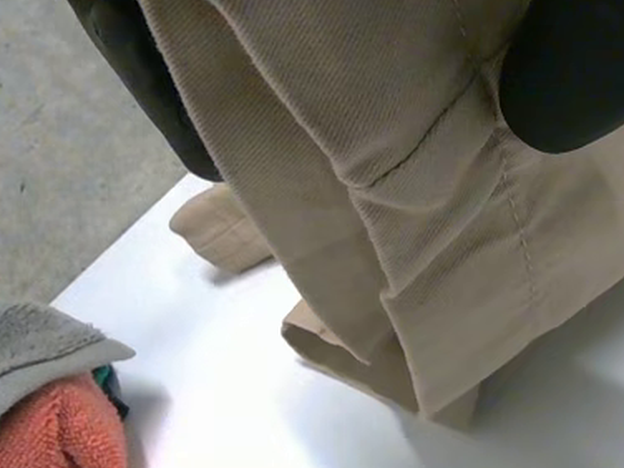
Compared with the spot at (72, 42), is the spot at (462, 415) farther from the camera?
(A) No
(B) Yes
(A) No
Compared with the spot at (97, 467), is the spot at (133, 15) farther from the camera?
(A) No
(B) Yes
(A) No
Could you estimate how far the spot at (73, 420) is from the camera?
(A) 108.8 centimetres
(B) 15.1 centimetres
(C) 29.1 centimetres
(D) 56.3 centimetres
(C) 29.1 centimetres
what depth is the spot at (126, 467) at
(A) 30.6 centimetres
(B) 111.0 centimetres
(C) 58.3 centimetres
(A) 30.6 centimetres
